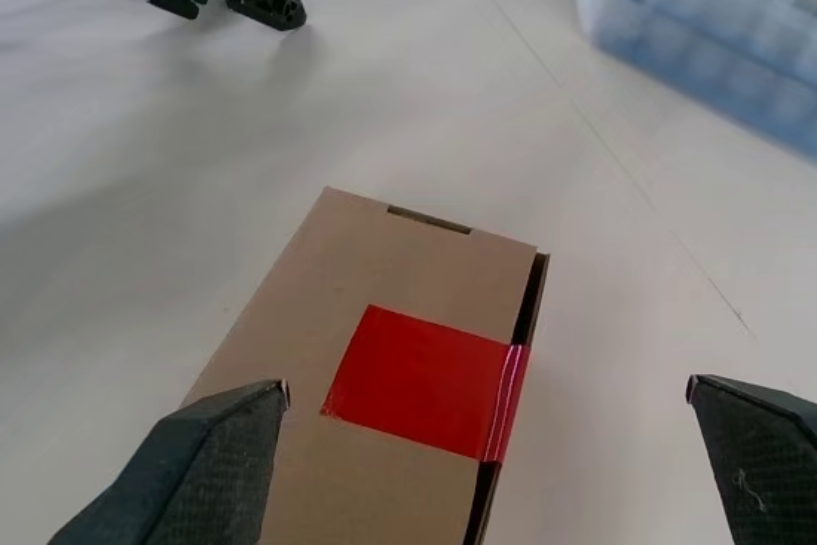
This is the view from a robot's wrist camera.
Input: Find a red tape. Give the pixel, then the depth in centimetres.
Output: [424, 382], 18.2 cm
